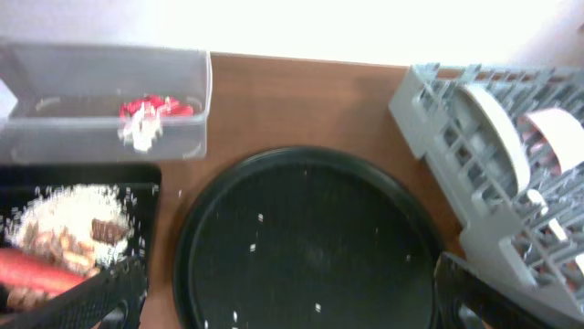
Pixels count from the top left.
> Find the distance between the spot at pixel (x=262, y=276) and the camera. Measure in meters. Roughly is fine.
0.37 meters
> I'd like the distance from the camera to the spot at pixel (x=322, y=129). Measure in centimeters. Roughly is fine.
56 centimeters
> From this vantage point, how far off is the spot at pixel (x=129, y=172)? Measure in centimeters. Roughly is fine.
41 centimeters
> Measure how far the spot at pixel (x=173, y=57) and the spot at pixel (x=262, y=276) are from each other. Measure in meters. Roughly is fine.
0.39 meters
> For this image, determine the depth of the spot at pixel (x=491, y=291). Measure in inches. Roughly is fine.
3 inches
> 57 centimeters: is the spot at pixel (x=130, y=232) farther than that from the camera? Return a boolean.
False
